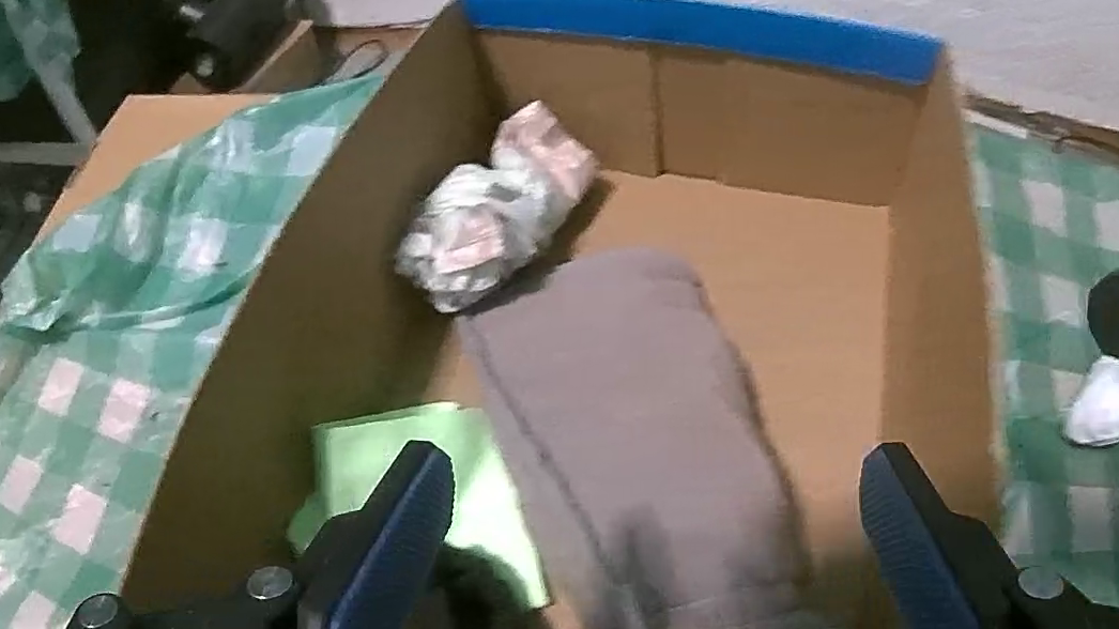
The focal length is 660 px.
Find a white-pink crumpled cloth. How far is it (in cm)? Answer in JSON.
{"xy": [497, 217], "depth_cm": 27.2}
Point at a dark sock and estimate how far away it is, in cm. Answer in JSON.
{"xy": [487, 597], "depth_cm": 21.7}
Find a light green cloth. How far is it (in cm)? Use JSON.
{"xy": [486, 494], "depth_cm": 24.9}
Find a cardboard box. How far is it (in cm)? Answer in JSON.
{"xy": [936, 239], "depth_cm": 23.5}
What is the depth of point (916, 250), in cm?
26.5
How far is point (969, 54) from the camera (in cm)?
87.9
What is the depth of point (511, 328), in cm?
27.8
